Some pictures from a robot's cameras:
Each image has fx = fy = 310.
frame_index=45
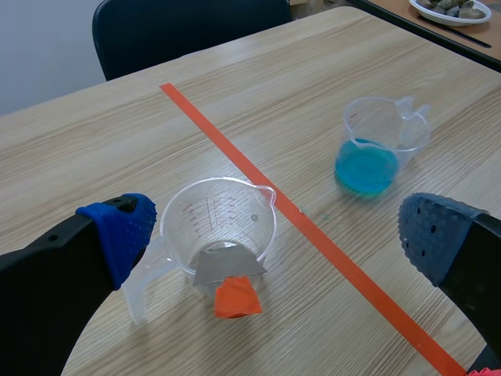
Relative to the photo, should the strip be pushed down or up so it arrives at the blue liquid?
Up.

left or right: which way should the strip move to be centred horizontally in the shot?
Left.

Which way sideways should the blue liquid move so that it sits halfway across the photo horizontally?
Left.

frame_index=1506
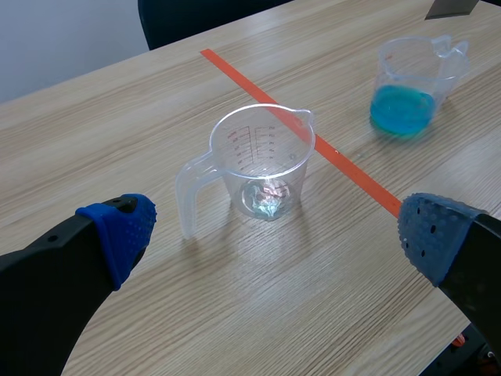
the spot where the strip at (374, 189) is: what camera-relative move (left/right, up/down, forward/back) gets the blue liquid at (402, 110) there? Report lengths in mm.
Left by 42 mm, then down by 95 mm, then back by 20 mm.

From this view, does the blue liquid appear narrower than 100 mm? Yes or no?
Yes.

